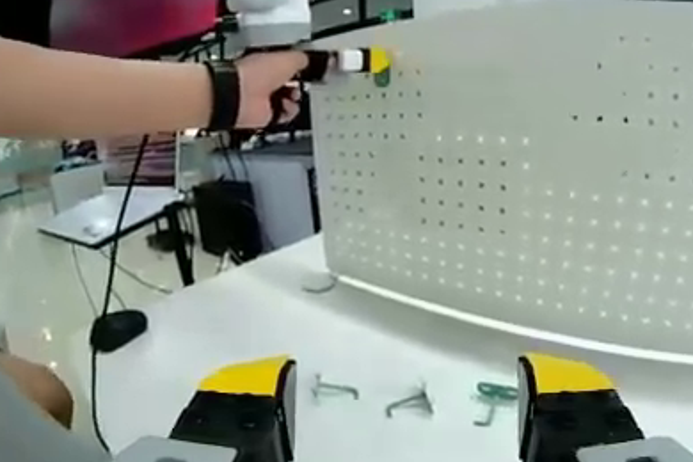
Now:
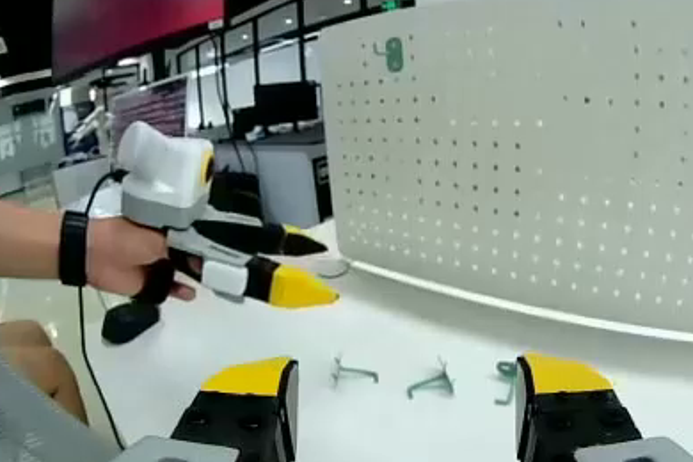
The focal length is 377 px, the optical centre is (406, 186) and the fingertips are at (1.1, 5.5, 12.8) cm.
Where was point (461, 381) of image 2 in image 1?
[440, 401]
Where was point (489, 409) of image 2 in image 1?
[469, 430]
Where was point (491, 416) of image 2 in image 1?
[471, 436]
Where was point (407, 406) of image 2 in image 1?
[386, 424]
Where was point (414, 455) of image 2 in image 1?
out of view
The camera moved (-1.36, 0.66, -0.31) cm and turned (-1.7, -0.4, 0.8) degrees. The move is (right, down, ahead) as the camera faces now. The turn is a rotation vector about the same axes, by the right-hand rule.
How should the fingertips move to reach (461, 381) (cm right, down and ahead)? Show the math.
In image 1: (440, 401)
Lens distortion: too large to triangulate
Depth by eye ≈ 32.9 cm
Right of the camera ≈ 5.4 cm
Down from the camera ≈ 19.0 cm
Offset = (right, down, depth) − fingertips = (5.4, 19.0, 32.9) − (1.1, 5.5, 12.8) = (4.3, 13.5, 20.1) cm
Would the fingertips close on that exact spot? no
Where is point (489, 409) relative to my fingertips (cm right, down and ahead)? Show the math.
In image 1: (469, 430)
Lens distortion: too large to triangulate
Depth by eye ≈ 28.6 cm
Right of the camera ≈ 7.4 cm
Down from the camera ≈ 19.9 cm
Offset = (right, down, depth) − fingertips = (7.4, 19.9, 28.6) − (1.1, 5.5, 12.8) = (6.3, 14.4, 15.8) cm
Would the fingertips close on that exact spot? no
